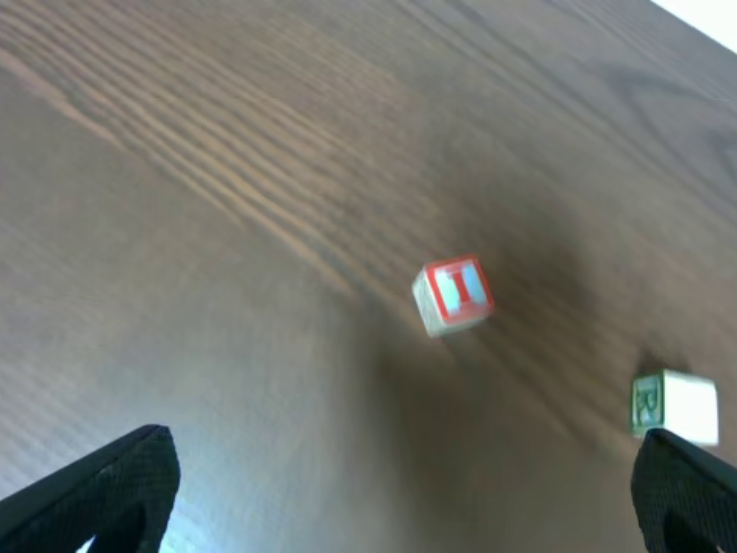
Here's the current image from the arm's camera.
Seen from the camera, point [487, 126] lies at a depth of 32.3cm.
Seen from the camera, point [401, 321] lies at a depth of 27.2cm.
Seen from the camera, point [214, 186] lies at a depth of 28.2cm.
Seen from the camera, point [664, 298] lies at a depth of 30.1cm.
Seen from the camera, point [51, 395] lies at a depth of 23.7cm.
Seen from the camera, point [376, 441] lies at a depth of 25.0cm.
